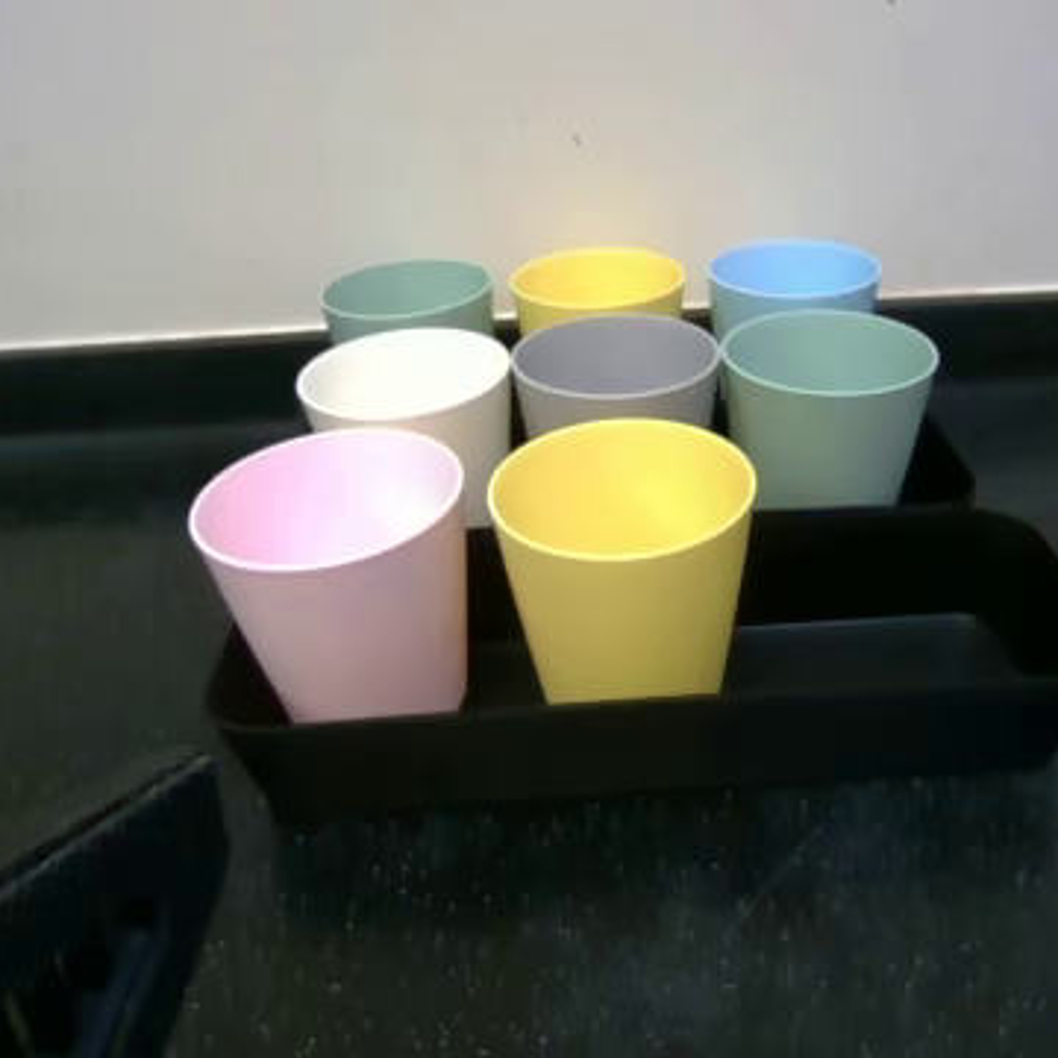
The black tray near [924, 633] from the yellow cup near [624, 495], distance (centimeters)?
12.4 centimeters

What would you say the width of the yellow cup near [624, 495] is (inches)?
2.5 inches

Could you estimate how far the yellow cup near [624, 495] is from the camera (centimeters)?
30.4 centimeters

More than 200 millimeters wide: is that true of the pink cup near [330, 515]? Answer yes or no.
no

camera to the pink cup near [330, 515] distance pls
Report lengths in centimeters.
30.2 centimeters

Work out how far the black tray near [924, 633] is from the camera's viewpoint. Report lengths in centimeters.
34.2 centimeters

